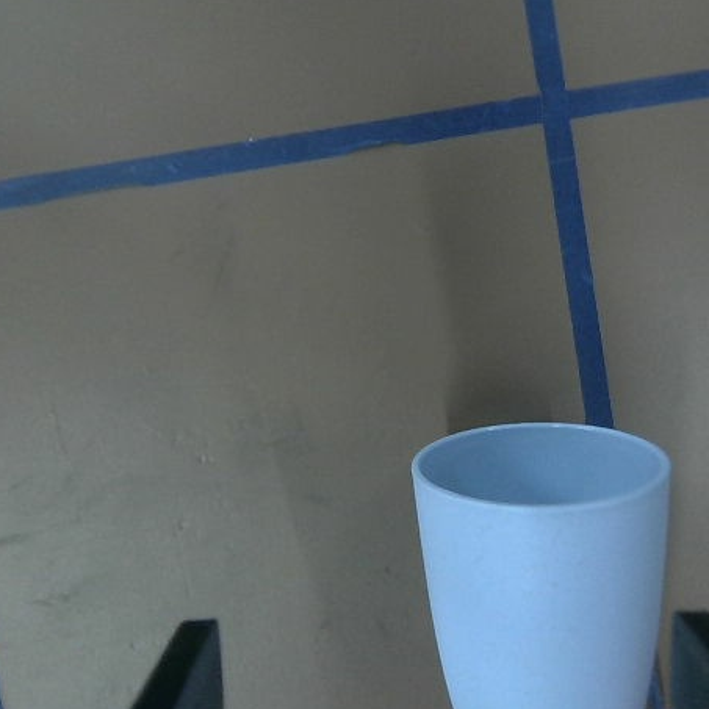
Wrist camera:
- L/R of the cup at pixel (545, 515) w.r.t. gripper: Right.
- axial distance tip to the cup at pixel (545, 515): 0.04 metres.
